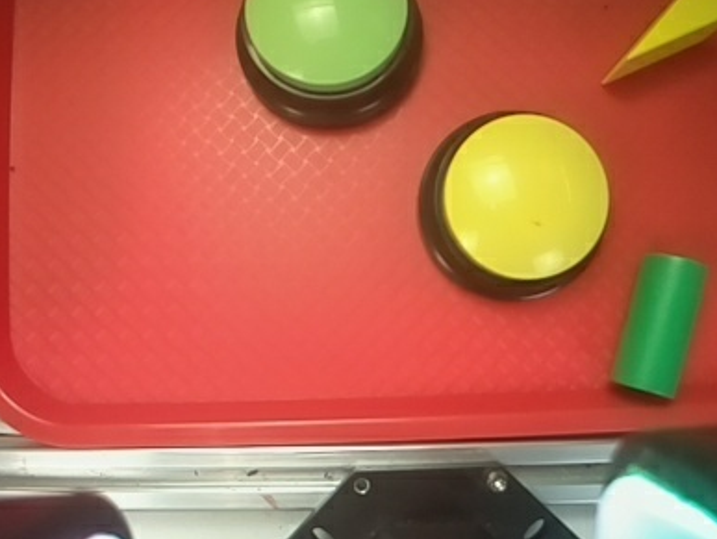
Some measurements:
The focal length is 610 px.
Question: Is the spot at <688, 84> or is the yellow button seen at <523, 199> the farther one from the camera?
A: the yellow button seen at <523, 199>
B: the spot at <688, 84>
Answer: B

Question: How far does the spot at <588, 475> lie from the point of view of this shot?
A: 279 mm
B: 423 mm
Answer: A

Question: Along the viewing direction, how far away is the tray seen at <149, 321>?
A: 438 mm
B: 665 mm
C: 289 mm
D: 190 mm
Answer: C

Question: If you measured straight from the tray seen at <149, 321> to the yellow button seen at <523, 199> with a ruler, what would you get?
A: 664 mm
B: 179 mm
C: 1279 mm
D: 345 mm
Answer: B

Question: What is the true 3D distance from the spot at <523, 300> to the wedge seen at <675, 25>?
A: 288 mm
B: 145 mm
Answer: B

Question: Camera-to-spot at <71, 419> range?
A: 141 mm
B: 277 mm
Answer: B

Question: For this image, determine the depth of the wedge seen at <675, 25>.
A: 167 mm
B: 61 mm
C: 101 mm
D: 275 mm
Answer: D

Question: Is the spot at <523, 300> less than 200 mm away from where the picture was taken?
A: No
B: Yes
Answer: A

